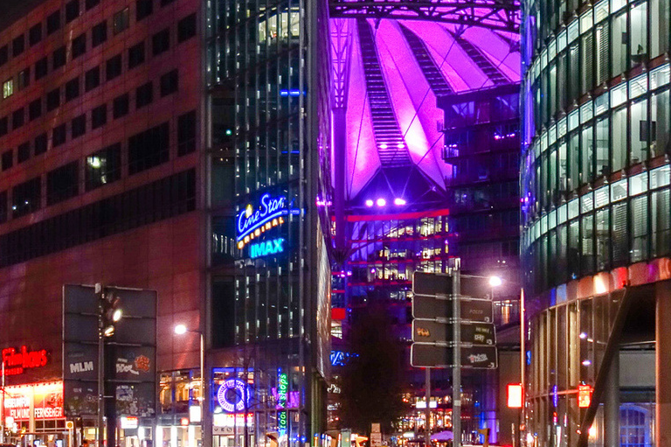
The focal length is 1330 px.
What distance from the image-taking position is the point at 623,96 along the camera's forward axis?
53635mm

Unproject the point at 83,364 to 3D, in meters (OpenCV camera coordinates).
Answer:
(-6.79, 3.80, 35.98)

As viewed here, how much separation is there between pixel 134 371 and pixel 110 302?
205 centimetres

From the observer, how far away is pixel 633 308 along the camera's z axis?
56518 mm

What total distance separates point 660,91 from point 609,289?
8.31 metres

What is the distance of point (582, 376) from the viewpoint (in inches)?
2220

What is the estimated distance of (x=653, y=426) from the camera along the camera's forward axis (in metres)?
63.0

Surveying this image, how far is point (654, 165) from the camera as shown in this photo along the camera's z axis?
51117mm

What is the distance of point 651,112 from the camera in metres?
51.8

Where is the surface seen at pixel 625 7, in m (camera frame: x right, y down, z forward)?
(11.71, -8.71, 53.84)

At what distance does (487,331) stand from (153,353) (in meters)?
12.4

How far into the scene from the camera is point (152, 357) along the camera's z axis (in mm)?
36883

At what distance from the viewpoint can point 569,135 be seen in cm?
5873

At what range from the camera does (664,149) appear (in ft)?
167

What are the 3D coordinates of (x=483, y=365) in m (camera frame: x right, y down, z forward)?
(3.03, 2.90, 27.10)
